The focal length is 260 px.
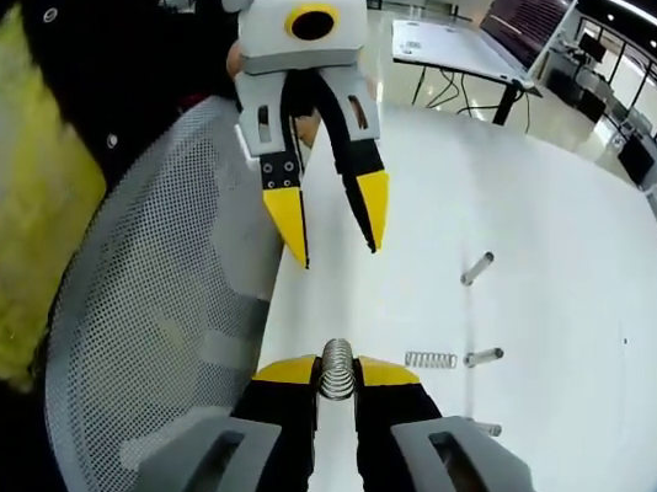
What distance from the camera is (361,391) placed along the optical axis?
0.08m

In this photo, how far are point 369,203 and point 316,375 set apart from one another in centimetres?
10.0

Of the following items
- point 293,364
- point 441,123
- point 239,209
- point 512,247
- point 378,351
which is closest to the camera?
point 293,364

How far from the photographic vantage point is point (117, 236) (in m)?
0.15

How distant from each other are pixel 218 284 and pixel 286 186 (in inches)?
6.24

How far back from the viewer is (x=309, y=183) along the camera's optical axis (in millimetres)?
357

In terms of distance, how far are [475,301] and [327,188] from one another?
0.785ft

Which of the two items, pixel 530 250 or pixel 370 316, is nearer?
pixel 370 316

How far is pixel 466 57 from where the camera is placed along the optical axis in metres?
0.34

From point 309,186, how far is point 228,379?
26.5 cm

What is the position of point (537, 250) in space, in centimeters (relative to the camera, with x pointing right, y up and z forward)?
(30.4, -0.7, 29.1)

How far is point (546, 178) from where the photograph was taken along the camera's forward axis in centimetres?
36.9

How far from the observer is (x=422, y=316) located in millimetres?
257

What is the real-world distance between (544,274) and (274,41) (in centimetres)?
40.0

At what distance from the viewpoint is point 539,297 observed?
0.840 ft

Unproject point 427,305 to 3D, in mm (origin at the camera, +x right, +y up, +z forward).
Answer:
(107, -65, 263)

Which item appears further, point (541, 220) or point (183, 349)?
point (541, 220)

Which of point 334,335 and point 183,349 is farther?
point 334,335

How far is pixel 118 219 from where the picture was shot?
0.511 feet

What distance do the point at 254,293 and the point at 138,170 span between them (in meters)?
0.19

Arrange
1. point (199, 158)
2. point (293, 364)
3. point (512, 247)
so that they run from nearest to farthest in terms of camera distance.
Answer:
1. point (293, 364)
2. point (199, 158)
3. point (512, 247)

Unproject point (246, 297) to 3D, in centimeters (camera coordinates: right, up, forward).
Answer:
(-9.3, -5.8, 28.2)

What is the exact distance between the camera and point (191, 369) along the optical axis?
20.1 cm
